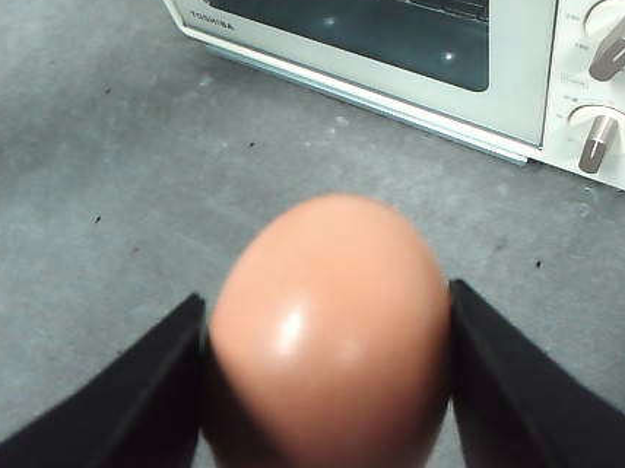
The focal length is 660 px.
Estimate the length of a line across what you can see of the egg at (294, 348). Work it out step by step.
Actual size ≈ 3.7 cm
Edge pixels: (209, 347), (447, 352)
Size in pixels = √((447 − 209)² + (352 − 347)²) = 238 px
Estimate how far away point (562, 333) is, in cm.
37.1
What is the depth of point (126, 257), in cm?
45.7
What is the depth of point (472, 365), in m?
0.10
